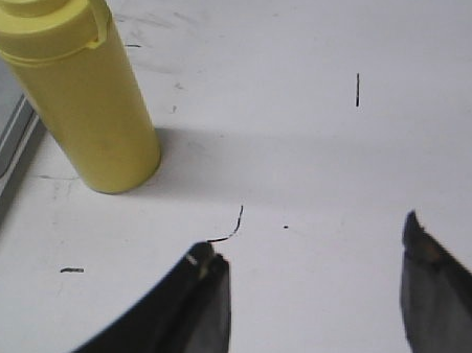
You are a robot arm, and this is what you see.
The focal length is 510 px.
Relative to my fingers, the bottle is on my left.
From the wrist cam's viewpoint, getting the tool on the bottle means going up.
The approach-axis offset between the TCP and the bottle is 164 millimetres.
